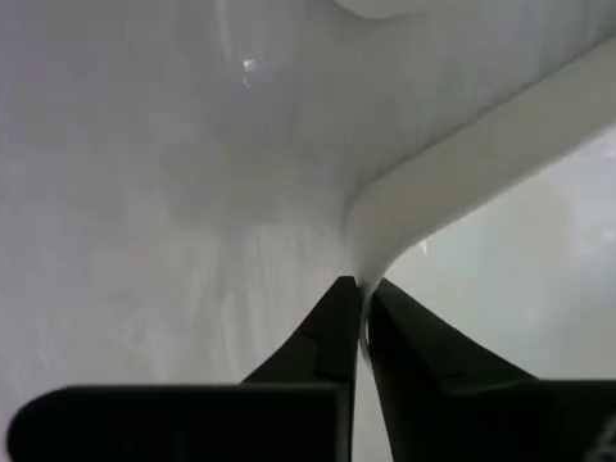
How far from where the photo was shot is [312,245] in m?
0.175

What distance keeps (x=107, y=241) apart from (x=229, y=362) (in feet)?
0.237

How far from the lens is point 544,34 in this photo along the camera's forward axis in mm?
157

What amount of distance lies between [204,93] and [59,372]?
0.134 m

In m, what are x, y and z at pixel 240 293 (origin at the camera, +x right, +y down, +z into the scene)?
(-0.028, 0.026, 0.179)

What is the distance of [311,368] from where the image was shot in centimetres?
6.3

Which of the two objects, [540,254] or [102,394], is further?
[540,254]

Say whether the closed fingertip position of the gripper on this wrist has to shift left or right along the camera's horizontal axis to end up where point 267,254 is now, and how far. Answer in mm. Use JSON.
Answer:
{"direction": "left", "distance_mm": 33}

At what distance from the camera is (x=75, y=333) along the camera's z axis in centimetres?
18.1

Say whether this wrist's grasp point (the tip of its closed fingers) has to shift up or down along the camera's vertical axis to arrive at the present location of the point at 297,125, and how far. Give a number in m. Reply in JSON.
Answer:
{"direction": "up", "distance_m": 0.059}

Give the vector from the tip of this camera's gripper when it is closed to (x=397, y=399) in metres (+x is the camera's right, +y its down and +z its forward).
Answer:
(0.000, 0.014, -0.028)

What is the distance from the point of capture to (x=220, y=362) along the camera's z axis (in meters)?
0.188

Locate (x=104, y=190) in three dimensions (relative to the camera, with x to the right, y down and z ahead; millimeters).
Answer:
(-78, -15, 165)

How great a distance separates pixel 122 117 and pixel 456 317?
158 millimetres

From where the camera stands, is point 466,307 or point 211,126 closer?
point 211,126

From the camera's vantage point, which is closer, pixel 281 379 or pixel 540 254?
pixel 281 379

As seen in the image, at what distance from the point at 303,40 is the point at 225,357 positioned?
5.30 inches

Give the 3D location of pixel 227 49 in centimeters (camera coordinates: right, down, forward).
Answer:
(-2.9, -6.6, 15.4)

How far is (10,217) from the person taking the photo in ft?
0.545

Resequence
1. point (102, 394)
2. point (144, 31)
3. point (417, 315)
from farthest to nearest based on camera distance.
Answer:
point (144, 31) → point (417, 315) → point (102, 394)

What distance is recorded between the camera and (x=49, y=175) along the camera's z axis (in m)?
0.162

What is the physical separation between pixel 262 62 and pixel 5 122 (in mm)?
95

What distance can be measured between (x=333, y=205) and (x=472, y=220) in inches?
2.28

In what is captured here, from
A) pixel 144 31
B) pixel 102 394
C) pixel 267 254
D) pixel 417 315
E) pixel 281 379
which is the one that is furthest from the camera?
pixel 267 254

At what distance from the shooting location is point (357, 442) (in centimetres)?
20.1

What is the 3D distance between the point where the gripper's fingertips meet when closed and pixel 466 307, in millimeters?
92

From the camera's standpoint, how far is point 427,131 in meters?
0.165
